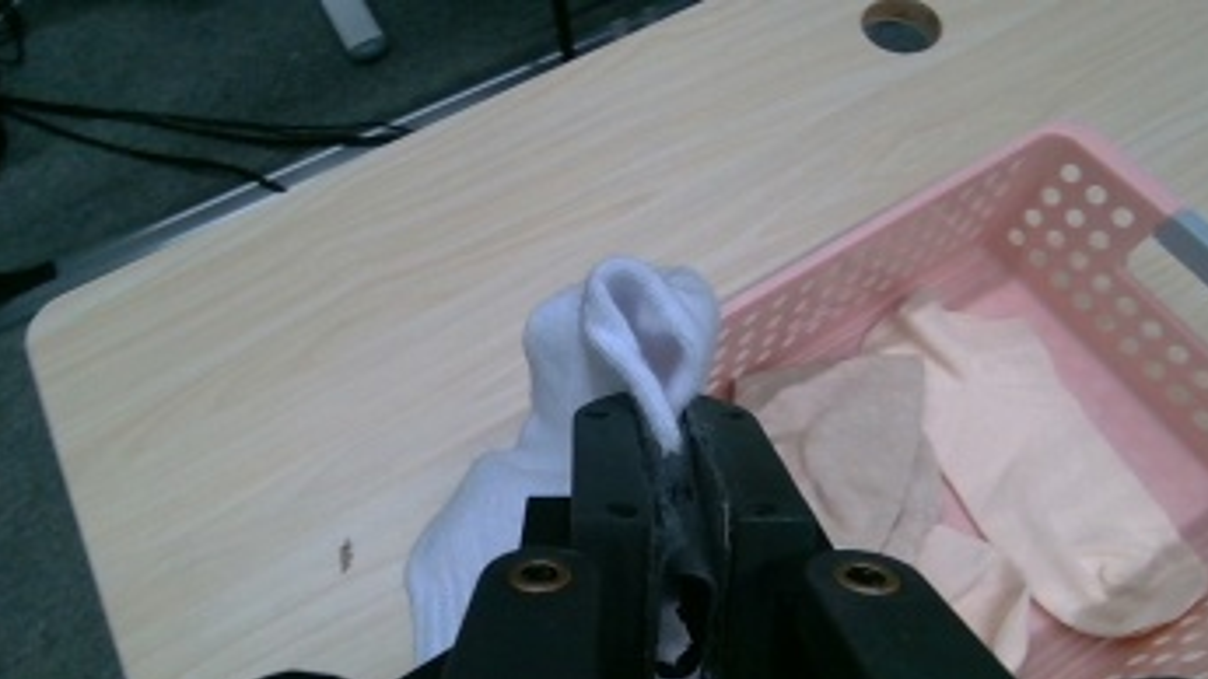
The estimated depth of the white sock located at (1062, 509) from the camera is 34.8 centimetres.
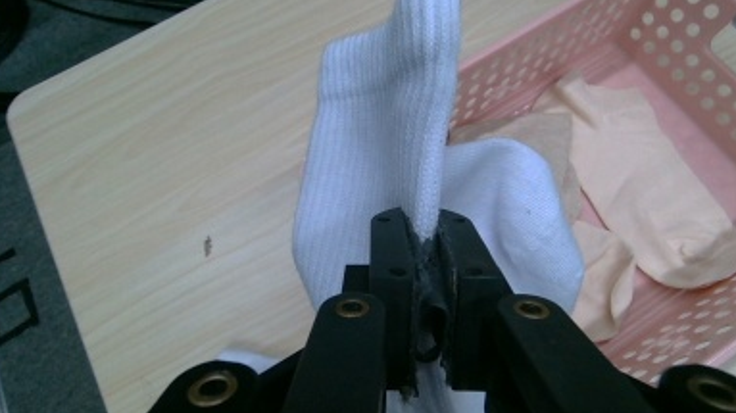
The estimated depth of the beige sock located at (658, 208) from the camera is 29.9 centimetres.
